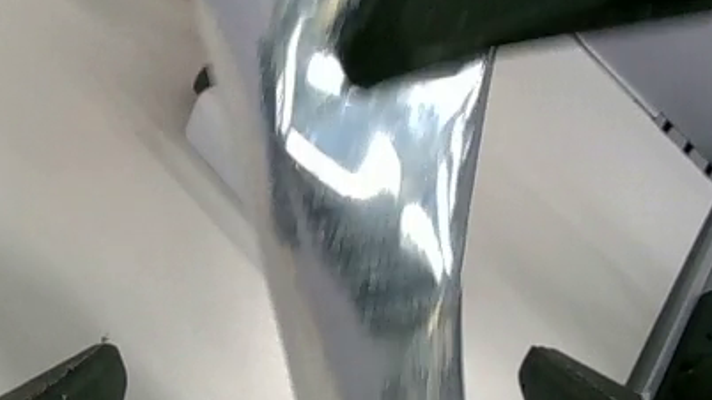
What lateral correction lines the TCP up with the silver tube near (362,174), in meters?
Measured sideways from the fingers, the position of the silver tube near (362,174) is 0.008 meters right.

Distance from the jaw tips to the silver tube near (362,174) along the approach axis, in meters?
Along the gripper's pointing direction, the silver tube near (362,174) lies ahead of the fingertips by 0.036 meters.

